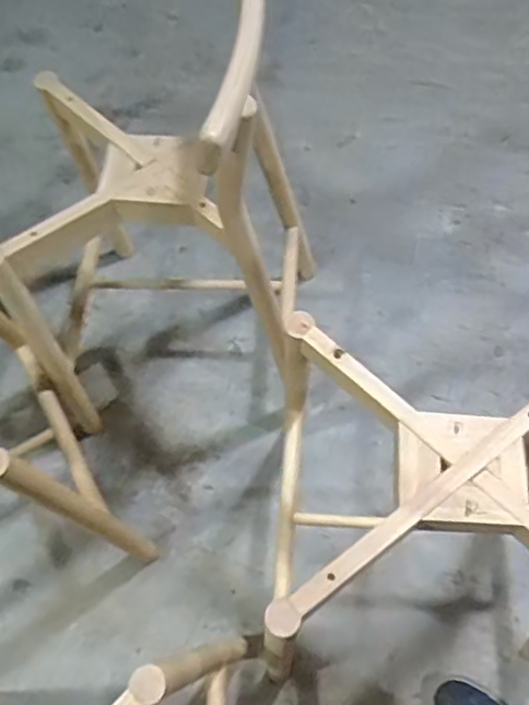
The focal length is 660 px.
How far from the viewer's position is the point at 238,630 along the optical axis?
4.138 feet

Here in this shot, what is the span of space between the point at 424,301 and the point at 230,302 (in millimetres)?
479

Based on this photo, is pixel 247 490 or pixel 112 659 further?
pixel 247 490

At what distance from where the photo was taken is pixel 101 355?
1677 mm

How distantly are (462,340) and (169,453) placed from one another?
2.277 ft

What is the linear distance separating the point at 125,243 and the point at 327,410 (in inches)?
26.93

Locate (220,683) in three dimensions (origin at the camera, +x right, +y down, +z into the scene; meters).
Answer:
(-0.065, 0.493, 0.996)

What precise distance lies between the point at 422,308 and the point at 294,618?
3.007 feet

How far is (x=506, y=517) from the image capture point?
0.753 meters

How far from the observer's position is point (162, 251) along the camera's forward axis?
1.695m

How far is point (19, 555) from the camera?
4.606 ft

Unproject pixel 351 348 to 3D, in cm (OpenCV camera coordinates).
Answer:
(19.6, -1.0, 147.0)

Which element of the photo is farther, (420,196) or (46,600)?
(420,196)

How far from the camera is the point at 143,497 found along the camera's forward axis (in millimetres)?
1398

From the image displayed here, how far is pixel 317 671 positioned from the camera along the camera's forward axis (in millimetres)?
1209

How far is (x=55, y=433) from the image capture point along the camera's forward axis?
1.235 meters

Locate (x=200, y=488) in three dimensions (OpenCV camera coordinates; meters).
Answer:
(-0.135, 0.286, 1.404)

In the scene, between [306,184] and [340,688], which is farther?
[306,184]

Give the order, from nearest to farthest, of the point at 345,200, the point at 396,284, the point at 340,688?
the point at 340,688 < the point at 396,284 < the point at 345,200

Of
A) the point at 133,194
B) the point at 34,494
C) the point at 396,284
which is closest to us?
the point at 34,494

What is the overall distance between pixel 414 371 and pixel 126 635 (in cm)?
78.9

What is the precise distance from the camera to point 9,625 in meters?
1.292

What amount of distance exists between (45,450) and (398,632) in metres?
0.786
